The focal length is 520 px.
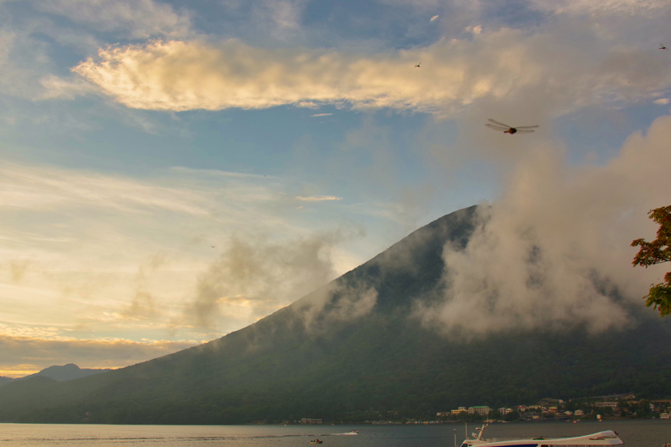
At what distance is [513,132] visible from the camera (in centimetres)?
2855

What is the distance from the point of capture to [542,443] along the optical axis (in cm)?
7914

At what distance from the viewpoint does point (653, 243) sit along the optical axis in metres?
31.7

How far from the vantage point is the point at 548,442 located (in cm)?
7899

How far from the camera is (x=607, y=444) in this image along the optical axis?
7638cm
